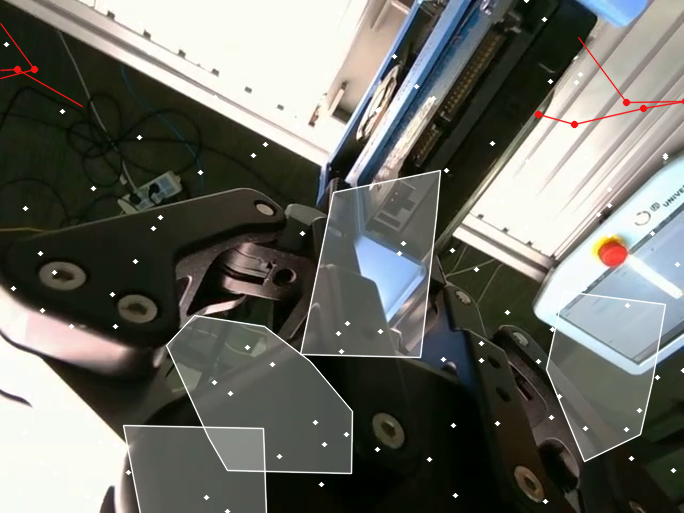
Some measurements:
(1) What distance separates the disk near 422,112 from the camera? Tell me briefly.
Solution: 12.9 cm from the camera.
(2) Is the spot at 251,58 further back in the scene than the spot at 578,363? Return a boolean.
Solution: false
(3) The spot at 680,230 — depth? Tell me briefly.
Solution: Roughly 49.8 cm.
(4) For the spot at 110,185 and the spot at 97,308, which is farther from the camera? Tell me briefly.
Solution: The spot at 110,185 is deeper.
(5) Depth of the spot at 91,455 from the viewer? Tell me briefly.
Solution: Around 6.5 cm.
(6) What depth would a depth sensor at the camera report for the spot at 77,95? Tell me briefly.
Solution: That's 131.2 cm.
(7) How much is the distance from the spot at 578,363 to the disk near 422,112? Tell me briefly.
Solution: It's about 194.0 cm.
